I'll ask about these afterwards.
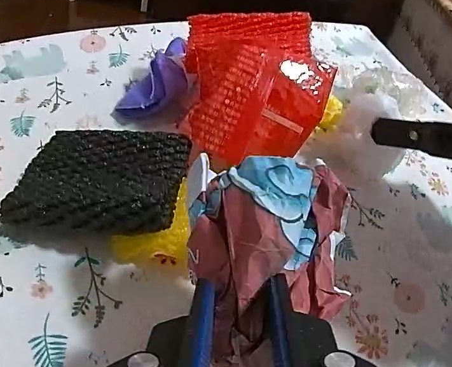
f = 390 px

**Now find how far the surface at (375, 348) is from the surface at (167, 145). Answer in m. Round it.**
0.16

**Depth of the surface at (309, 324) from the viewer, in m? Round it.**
0.09

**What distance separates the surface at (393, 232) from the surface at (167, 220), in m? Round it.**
0.15

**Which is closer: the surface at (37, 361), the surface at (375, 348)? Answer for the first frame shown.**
surface at (37, 361)

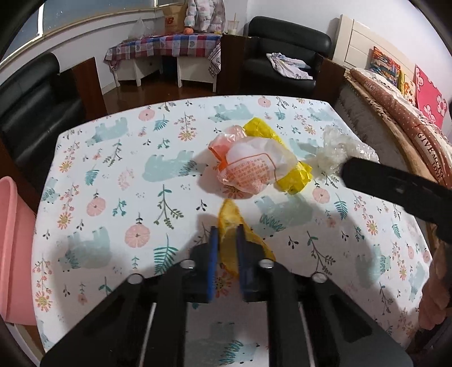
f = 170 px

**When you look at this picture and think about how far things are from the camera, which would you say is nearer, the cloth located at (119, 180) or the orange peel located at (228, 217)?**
orange peel

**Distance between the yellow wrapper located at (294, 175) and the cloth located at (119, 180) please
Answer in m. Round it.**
0.17

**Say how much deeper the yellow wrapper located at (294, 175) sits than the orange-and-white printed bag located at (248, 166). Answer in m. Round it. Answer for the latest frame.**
0.02

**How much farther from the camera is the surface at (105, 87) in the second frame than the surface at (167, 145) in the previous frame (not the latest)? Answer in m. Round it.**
1.13

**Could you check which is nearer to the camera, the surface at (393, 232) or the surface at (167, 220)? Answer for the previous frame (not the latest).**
surface at (167, 220)

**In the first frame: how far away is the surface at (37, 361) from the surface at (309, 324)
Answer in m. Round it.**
0.13

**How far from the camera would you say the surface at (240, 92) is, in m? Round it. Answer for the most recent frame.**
1.22

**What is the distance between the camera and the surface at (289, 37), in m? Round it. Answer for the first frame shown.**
0.26

